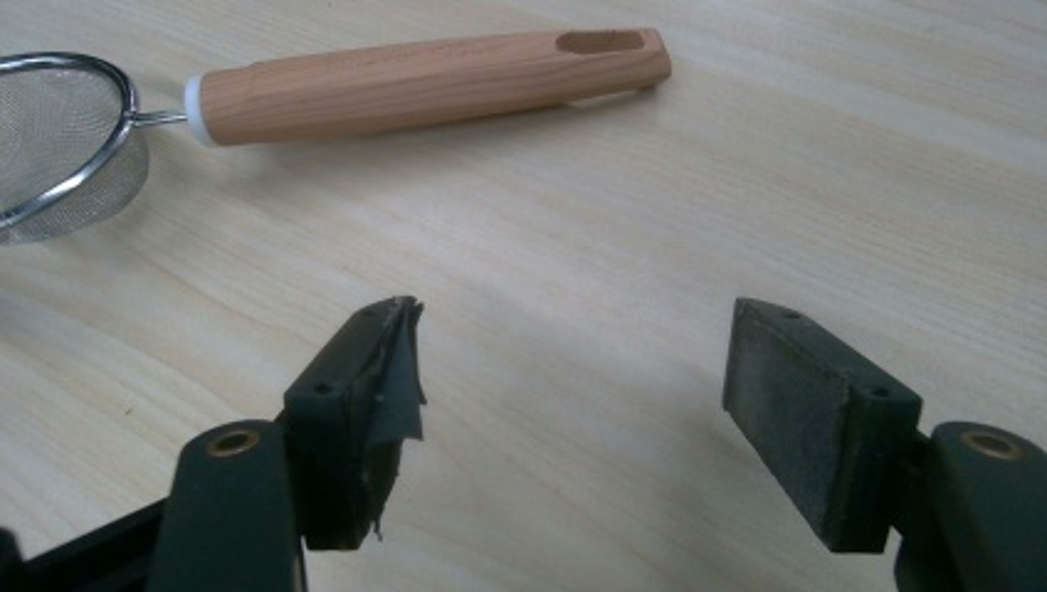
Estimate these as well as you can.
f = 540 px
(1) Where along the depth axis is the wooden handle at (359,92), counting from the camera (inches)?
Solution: 5.5 in
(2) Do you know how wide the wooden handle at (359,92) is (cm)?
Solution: 2.0 cm
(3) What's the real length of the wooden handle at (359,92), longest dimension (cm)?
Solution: 12.5 cm
